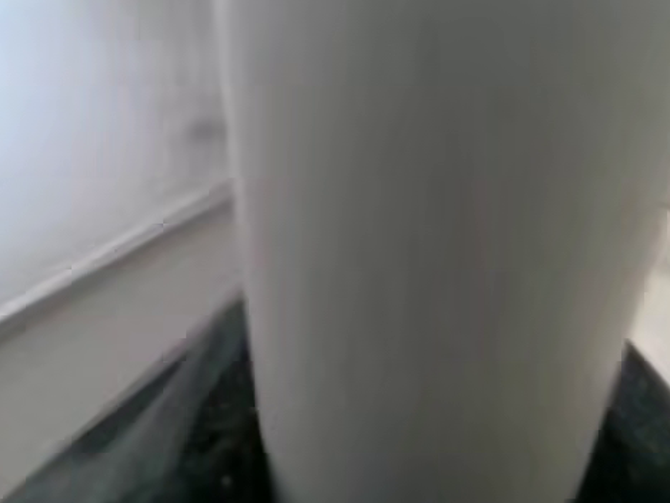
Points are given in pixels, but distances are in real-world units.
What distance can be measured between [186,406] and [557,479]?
4.0 cm

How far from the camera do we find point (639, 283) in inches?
2.28

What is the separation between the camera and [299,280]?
5.7 centimetres

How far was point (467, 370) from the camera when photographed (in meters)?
0.06

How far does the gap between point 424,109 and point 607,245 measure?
2.2 cm

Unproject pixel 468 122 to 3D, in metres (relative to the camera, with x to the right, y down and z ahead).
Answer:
(0.011, -0.010, 0.045)

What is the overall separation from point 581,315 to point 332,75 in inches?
1.27

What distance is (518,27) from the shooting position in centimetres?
4.2

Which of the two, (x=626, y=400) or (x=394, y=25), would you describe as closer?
(x=394, y=25)

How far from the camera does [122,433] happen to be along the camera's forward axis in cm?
6.2

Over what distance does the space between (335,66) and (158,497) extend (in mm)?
44

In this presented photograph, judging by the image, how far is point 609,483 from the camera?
0.203 ft

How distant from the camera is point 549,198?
0.05 m

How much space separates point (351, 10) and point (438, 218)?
1.8 cm

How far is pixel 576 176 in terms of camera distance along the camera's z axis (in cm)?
4.8

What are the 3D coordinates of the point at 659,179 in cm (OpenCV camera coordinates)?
(2.9, -0.6, 5.1)

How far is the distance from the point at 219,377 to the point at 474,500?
3.0cm

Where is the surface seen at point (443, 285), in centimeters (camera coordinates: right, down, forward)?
(1.0, 0.3, 5.2)

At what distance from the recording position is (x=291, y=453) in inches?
2.40
